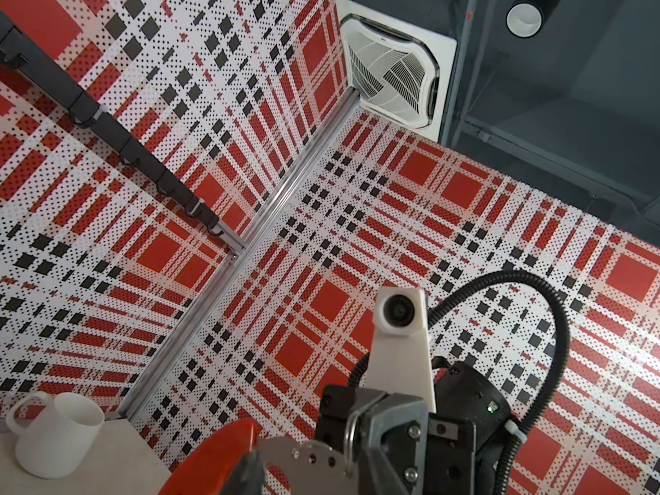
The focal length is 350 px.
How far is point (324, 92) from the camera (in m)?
0.847
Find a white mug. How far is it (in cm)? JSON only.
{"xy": [55, 440], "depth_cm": 51.9}
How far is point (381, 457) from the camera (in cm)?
8.8
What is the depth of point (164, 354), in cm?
86.6
